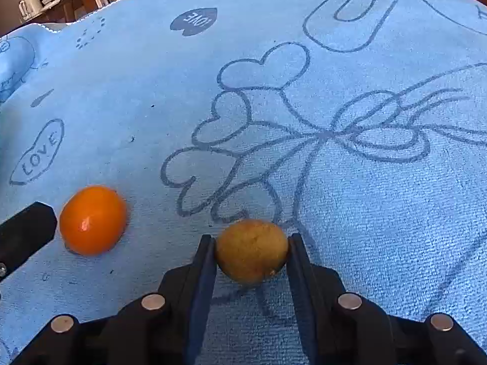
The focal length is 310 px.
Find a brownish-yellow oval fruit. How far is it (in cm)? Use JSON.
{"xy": [252, 249], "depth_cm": 11.2}
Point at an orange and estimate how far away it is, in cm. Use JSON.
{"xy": [94, 215], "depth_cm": 14.5}
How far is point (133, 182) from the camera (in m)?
0.19
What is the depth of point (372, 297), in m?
0.11
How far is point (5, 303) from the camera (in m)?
0.14
